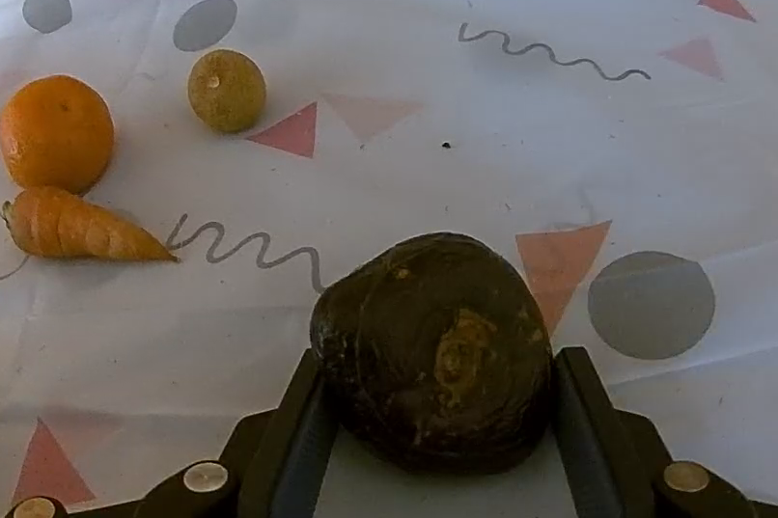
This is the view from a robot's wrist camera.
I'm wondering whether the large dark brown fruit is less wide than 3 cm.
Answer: no
